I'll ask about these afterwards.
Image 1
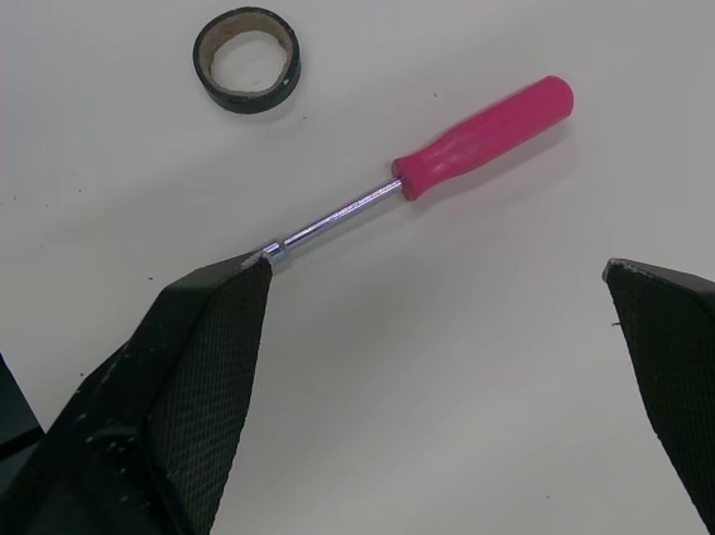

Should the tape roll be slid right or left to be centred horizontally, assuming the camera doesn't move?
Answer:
Right.
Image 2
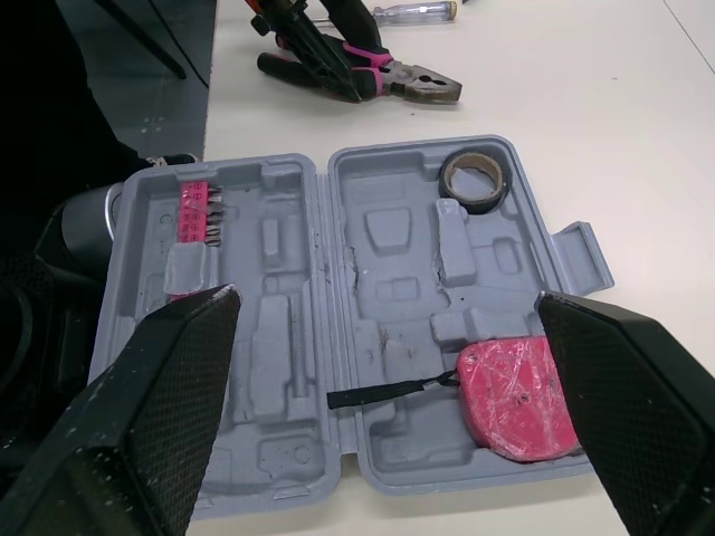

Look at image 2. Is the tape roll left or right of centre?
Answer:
Right.
